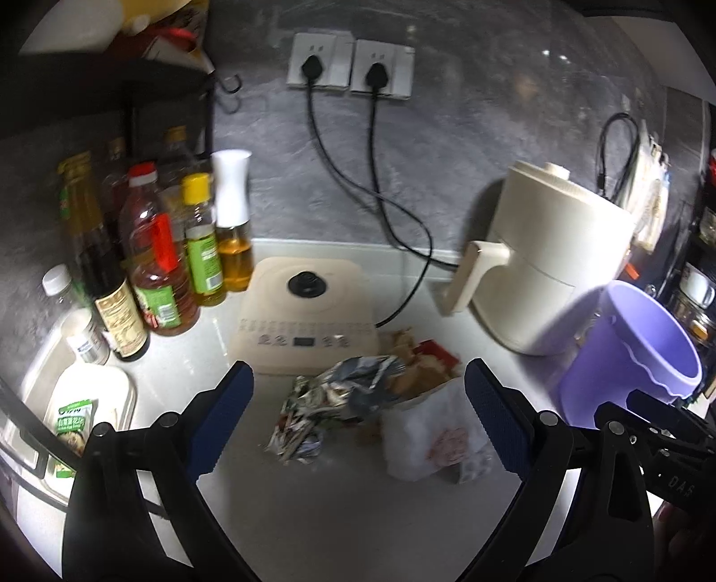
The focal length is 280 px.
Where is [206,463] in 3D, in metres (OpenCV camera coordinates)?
(-0.045, 0.053, 0.061)

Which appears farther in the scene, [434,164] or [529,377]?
[434,164]

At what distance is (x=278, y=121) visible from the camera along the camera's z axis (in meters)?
0.338

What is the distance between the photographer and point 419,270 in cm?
49.8

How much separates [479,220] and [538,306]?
22.0 centimetres

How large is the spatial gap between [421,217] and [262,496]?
454 millimetres

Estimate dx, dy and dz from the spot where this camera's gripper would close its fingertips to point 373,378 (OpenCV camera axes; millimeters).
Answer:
(13, 35, 71)

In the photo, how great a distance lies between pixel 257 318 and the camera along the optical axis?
0.323m

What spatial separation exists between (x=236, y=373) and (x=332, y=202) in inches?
14.69

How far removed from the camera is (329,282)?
0.407 meters

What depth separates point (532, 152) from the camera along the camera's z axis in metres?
0.393

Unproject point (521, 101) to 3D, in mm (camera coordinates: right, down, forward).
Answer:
(289, -326, 336)

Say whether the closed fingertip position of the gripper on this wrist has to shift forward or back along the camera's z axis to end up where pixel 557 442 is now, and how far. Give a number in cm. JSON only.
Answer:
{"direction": "back", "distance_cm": 7.9}

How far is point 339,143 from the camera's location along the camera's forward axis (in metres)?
0.371

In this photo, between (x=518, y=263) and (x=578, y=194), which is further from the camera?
(x=518, y=263)

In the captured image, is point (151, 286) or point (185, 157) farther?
point (185, 157)

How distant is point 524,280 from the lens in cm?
31.9

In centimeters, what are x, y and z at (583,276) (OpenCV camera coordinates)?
(29.0, -1.5, 26.4)

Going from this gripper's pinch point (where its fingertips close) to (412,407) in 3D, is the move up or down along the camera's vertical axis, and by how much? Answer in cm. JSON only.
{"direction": "down", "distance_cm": 6.0}

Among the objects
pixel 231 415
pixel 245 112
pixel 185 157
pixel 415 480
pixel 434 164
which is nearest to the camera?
pixel 231 415

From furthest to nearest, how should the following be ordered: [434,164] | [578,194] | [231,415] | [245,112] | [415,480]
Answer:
[434,164]
[245,112]
[578,194]
[415,480]
[231,415]

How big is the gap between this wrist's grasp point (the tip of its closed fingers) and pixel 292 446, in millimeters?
129

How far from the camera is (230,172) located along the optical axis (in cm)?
30.5

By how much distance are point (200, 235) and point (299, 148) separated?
0.191 metres

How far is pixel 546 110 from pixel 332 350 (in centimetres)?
55.4

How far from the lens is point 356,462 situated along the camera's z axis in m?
0.218

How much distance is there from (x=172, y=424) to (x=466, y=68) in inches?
20.13
